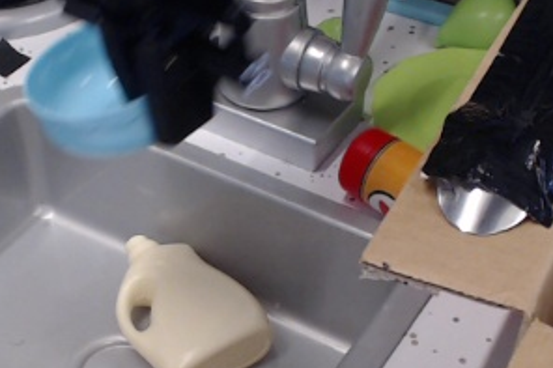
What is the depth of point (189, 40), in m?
0.41
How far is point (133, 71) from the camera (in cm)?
43.3
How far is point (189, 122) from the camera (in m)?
0.44
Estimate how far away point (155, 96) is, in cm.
42.1
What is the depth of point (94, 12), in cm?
42.2
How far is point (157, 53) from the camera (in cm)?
40.2
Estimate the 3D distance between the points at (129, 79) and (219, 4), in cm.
6.0
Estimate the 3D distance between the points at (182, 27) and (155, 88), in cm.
2.6
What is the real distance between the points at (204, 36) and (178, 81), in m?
0.02
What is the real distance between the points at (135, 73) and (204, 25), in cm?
5.8
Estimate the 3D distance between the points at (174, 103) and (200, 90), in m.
0.02
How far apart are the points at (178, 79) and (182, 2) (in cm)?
3.1
